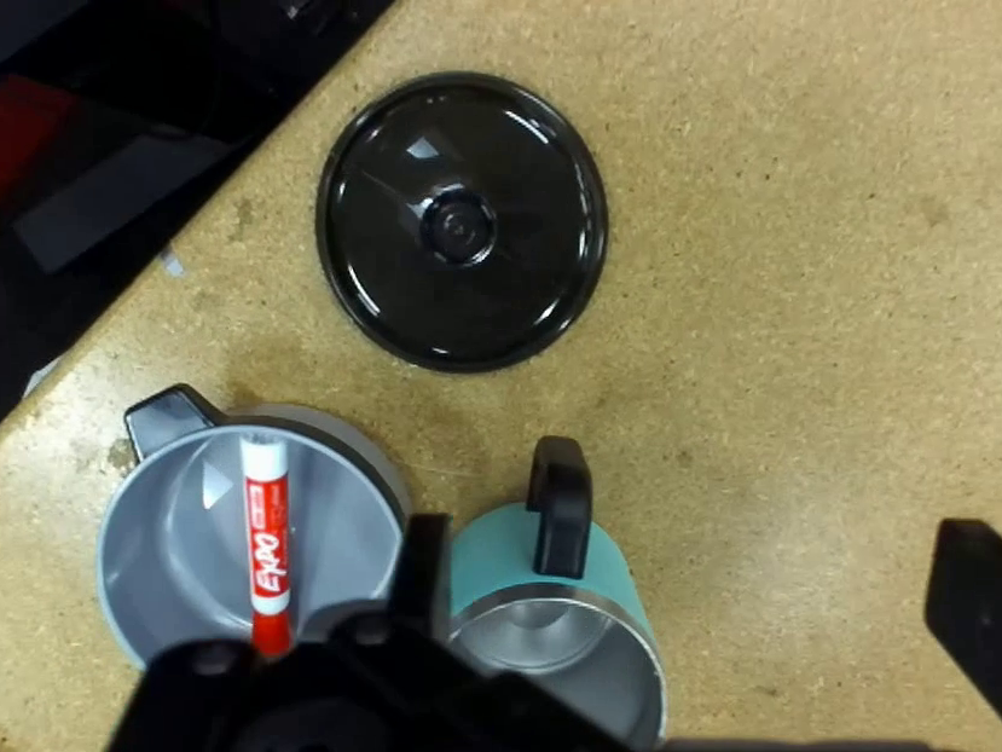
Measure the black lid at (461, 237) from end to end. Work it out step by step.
Real size: about 12.2 cm
Opposite edges: (461, 73), (461, 370)
Size in pixels = 370 - 73 = 297 px
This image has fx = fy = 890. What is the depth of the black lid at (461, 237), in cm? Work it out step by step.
Distance from the camera = focal length * real size / size in pixels = 890 * 12.2 / 297 = 36.6 cm
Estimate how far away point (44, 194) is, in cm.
109.9
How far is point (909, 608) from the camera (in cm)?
43.3
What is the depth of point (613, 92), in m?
0.369
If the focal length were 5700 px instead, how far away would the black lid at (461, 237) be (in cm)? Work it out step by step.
Distance from the camera = focal length * real size / size in pixels = 5700 * 12.2 / 297 = 234.1 cm
